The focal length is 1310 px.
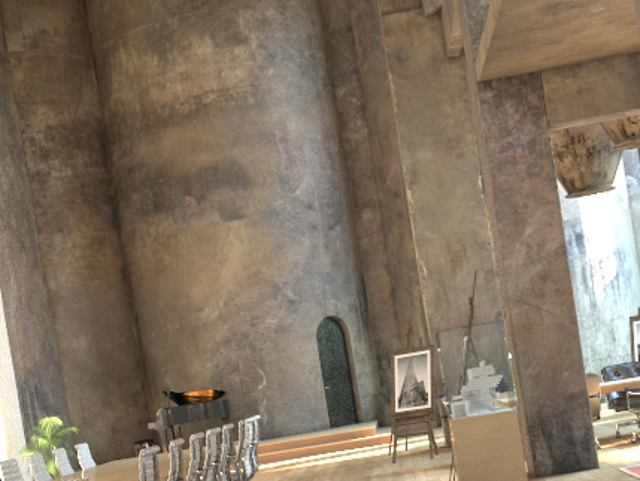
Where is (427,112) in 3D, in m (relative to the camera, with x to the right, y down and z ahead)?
(1.57, -1.84, 20.26)

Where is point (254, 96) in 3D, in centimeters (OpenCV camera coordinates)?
(-134, -284, 2721)

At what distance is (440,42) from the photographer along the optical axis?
2035cm

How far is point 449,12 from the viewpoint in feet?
61.4

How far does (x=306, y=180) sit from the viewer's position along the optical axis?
27441 mm

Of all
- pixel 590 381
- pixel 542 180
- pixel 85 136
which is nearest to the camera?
pixel 542 180

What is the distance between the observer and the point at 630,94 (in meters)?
13.1

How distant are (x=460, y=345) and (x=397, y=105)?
30.3 meters

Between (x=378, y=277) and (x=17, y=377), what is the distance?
8494mm

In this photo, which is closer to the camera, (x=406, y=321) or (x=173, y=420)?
(x=173, y=420)

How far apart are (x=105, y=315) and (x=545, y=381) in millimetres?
16315

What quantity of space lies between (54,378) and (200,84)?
6591 mm

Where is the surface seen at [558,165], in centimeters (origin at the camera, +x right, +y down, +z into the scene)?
(387, -117, 2232)

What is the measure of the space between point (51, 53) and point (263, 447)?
9.82 m

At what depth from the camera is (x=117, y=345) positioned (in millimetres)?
27846

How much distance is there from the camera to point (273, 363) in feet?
87.0

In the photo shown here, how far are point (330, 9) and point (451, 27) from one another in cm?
1059

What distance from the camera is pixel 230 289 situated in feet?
87.5

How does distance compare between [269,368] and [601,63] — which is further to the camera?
[269,368]

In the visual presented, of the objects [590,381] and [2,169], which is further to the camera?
[2,169]

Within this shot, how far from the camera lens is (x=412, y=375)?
1831cm

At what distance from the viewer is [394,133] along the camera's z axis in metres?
27.8

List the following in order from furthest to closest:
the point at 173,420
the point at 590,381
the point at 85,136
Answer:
the point at 85,136, the point at 173,420, the point at 590,381
